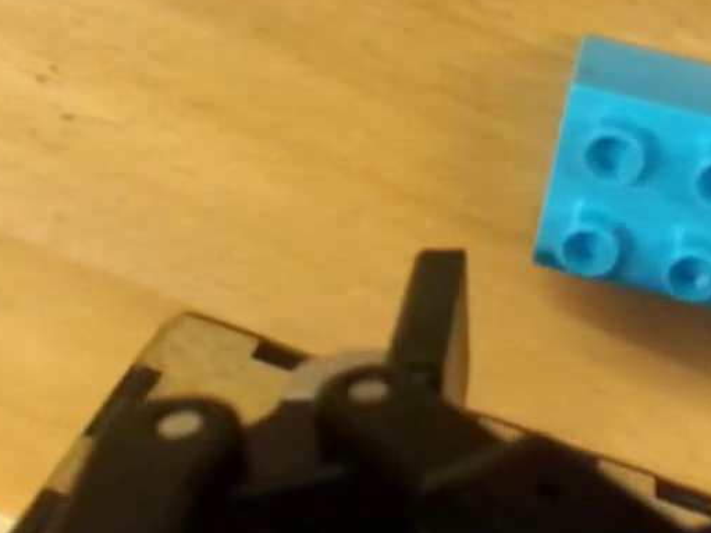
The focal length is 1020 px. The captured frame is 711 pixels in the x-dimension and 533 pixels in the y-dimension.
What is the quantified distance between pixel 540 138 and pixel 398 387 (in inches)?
2.81

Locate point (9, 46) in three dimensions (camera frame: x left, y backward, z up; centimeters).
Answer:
(5.8, -19.0, 3.8)

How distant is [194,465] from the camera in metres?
0.10

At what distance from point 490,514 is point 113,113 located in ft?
0.42

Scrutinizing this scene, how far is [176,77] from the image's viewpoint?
185 millimetres

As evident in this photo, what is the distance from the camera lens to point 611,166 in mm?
149

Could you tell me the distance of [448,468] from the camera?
0.10m

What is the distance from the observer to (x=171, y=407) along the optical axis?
0.368 ft

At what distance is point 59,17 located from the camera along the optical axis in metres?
0.18

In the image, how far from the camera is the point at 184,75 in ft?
0.60

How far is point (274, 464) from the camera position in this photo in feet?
0.38

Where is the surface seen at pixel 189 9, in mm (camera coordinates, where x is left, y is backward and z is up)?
(26, -177, 43)

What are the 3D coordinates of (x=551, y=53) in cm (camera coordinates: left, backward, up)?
(-3.2, -16.2, 3.5)

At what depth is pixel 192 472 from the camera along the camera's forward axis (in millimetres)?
103
